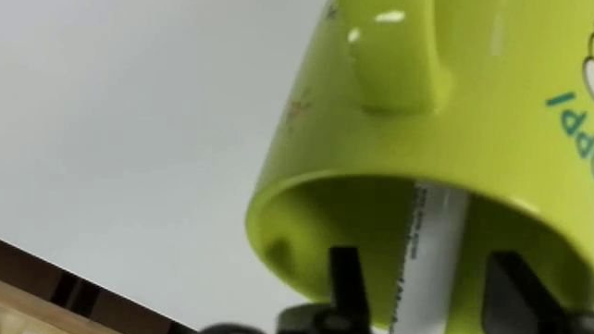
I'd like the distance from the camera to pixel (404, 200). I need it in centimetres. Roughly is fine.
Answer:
20 centimetres.
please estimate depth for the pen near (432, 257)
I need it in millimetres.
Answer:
178 millimetres.
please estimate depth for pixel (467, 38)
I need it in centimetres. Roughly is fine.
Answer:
15 centimetres.
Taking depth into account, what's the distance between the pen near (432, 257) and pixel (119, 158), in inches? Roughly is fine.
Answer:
9 inches.
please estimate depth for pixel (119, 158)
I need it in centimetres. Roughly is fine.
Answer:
37 centimetres.
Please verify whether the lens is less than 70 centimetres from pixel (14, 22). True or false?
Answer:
True.
